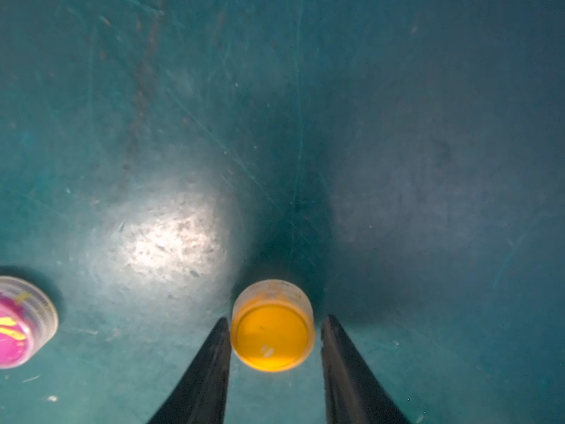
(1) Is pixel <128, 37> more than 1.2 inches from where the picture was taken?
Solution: Yes.
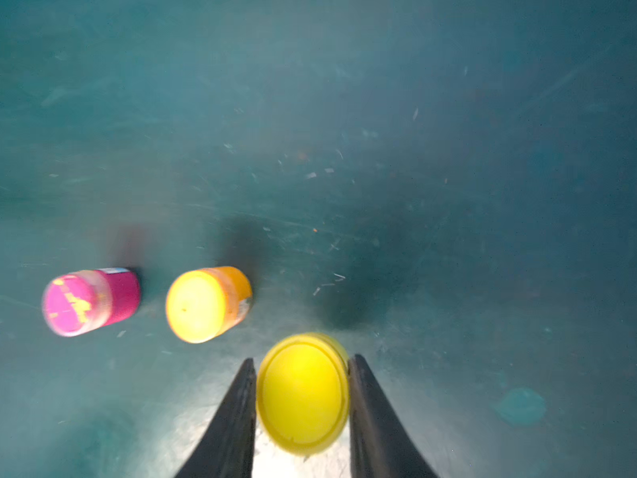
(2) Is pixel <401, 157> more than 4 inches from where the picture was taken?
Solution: Yes.
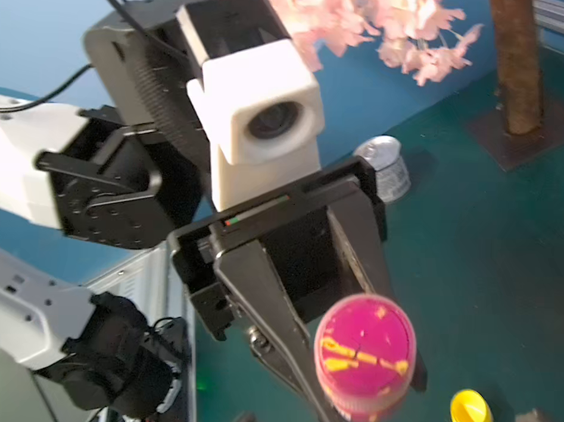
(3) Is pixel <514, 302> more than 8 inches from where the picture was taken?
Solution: Yes.
